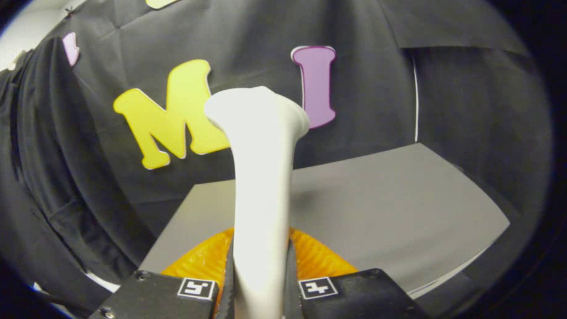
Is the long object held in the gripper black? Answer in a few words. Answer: No, it's white.
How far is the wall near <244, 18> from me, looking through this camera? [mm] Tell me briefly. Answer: I'd estimate 396 mm.
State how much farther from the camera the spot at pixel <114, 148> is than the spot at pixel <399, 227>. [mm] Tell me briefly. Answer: Approximately 315 mm.
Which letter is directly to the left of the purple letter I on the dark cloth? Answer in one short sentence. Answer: The yellow letter M is to the left of the purple I.
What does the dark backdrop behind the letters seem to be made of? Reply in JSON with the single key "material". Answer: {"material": "fabric"}
